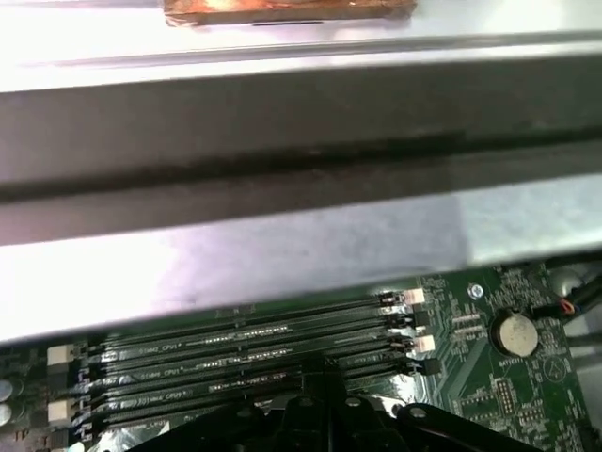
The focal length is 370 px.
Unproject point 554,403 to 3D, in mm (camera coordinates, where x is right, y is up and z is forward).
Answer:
(125, -85, 181)

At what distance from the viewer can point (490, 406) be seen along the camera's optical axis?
0.579 ft

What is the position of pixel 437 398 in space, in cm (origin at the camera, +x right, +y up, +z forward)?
(6.5, -7.9, 17.4)

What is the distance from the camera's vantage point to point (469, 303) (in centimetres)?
18.6

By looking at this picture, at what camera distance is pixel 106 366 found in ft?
0.514

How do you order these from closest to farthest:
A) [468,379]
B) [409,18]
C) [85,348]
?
[85,348], [468,379], [409,18]

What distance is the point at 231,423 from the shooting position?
0.093 m

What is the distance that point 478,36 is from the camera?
0.816ft

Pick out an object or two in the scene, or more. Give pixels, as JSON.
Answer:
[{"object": "case wall", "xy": [282, 121]}]

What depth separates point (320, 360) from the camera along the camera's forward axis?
0.161 m

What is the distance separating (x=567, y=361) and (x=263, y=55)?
238 mm

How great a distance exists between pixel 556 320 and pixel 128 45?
0.916 ft

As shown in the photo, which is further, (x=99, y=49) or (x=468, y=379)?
(x=99, y=49)

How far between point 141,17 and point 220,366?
0.665 ft

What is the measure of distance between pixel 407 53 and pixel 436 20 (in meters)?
0.033

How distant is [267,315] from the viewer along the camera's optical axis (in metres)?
0.168

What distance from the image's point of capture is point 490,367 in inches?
7.11

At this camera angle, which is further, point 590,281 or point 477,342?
point 590,281
